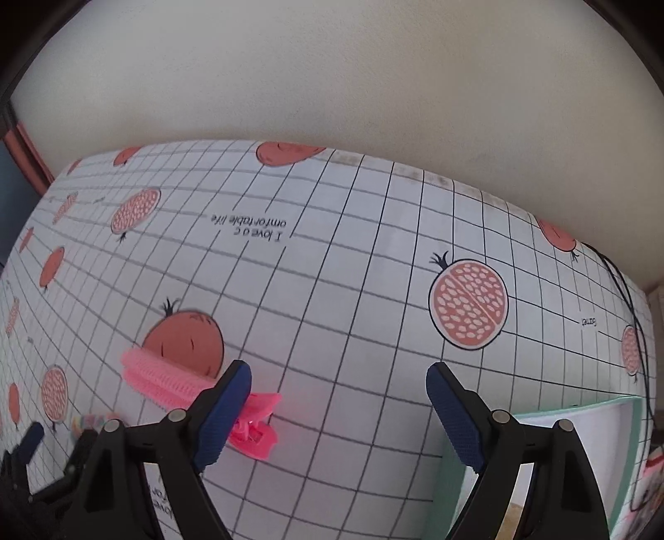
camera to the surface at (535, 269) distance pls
16.9 centimeters.
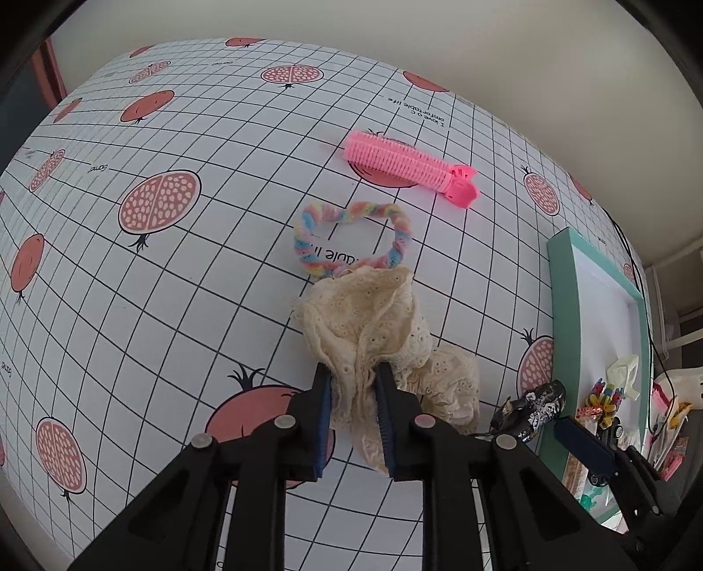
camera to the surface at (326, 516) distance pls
11.6 centimeters.
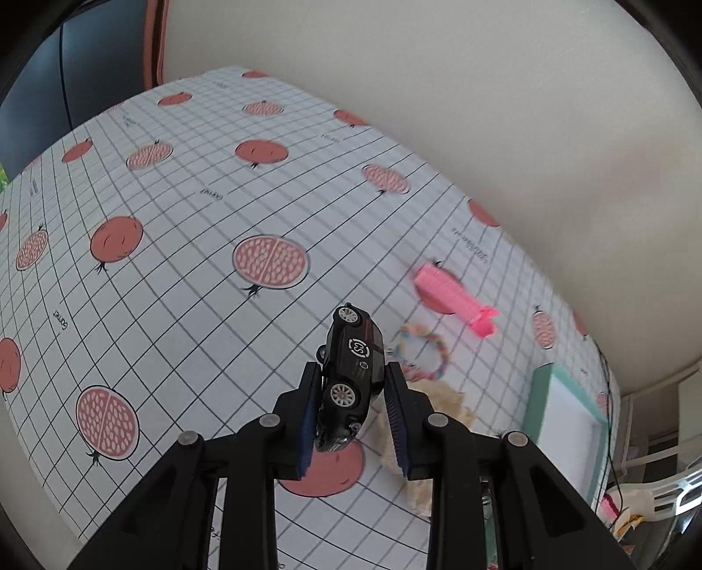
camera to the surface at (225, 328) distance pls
20.2 centimeters.
